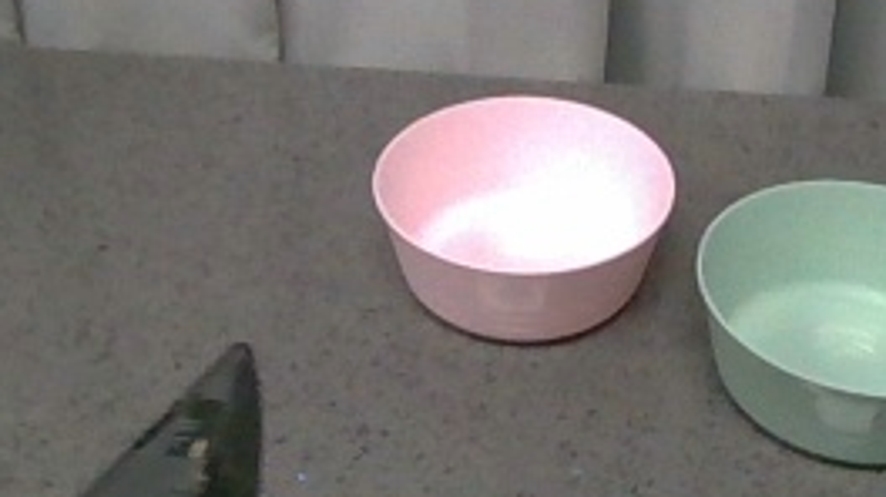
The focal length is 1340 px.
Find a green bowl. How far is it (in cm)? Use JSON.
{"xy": [847, 290], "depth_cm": 53.1}
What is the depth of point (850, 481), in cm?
45.4
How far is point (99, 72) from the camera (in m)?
0.70
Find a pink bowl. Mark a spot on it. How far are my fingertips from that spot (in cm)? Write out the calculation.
Where the fingertips would meet: pixel (577, 380), depth ≈ 10.0 cm
Pink bowl: pixel (525, 206), depth ≈ 58.5 cm
Forward = object depth − fingertip depth = 58.5 − 10.0 = 48.5 cm
Right of the fingertips ≈ 1.5 cm
Down from the fingertips ≈ 3.3 cm
Total distance = √(forward² + right² + down²) = √(48.5² + 1.5² + 3.3²) = 48.6 cm
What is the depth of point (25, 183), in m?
0.61
